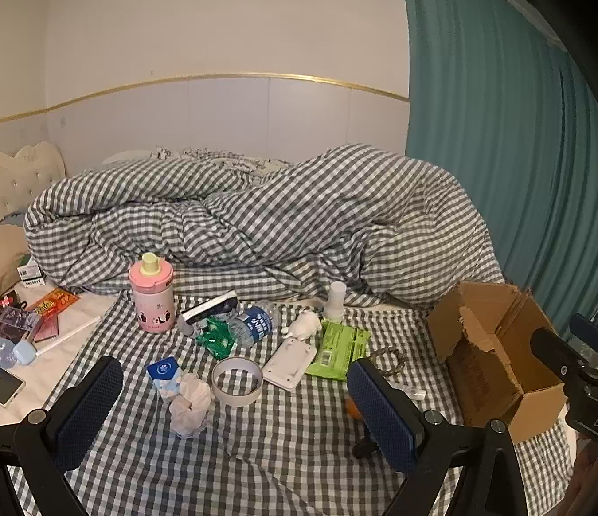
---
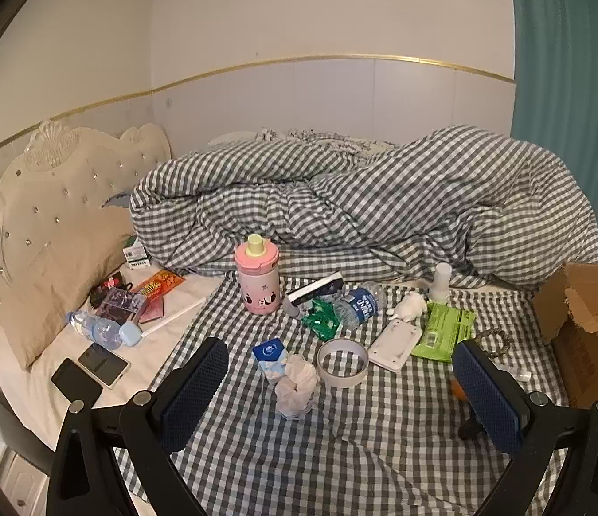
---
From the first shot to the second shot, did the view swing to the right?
no
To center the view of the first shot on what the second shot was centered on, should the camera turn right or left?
left
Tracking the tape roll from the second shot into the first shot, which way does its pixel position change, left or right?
left
